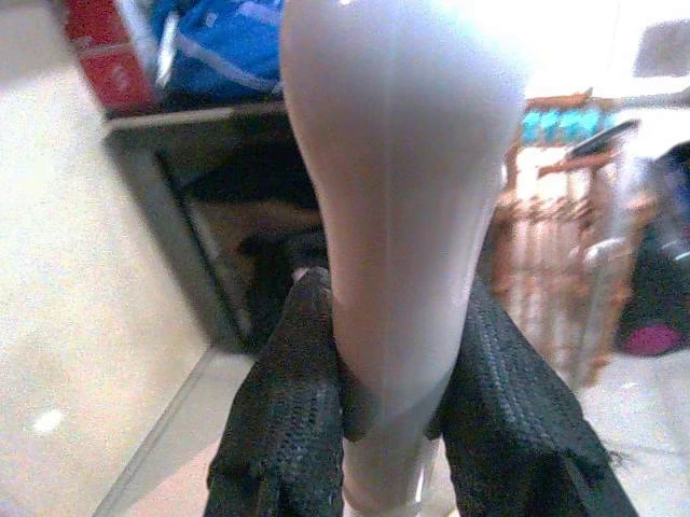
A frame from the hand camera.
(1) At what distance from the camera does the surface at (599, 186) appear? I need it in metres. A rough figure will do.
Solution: I'd say 0.80 metres.
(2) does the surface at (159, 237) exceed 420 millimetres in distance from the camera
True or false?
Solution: true
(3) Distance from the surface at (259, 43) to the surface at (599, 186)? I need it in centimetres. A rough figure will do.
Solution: roughly 67 centimetres
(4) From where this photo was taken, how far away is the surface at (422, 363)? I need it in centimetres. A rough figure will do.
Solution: 6 centimetres.
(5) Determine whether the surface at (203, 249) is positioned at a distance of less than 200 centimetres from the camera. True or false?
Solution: true
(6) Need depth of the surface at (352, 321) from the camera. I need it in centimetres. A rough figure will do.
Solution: Roughly 6 centimetres from the viewpoint.
